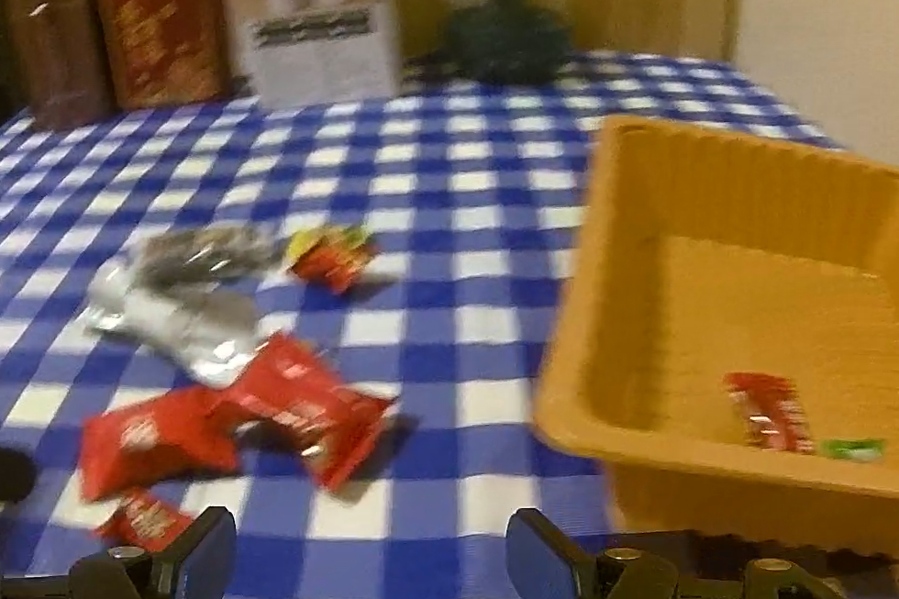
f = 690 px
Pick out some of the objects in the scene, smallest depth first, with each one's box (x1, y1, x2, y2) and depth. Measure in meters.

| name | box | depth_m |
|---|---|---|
| green candy wrapper | [819, 438, 885, 462] | 0.215 |
| red snack packet | [724, 372, 815, 454] | 0.236 |
| red snack packet | [94, 487, 193, 553] | 0.239 |
| red snack packet | [218, 331, 394, 492] | 0.256 |
| red snack packet | [79, 385, 239, 502] | 0.265 |
| silver snack packet | [81, 259, 262, 389] | 0.331 |
| red snack packet | [292, 241, 373, 294] | 0.355 |
| silver snack packet | [132, 224, 278, 287] | 0.382 |

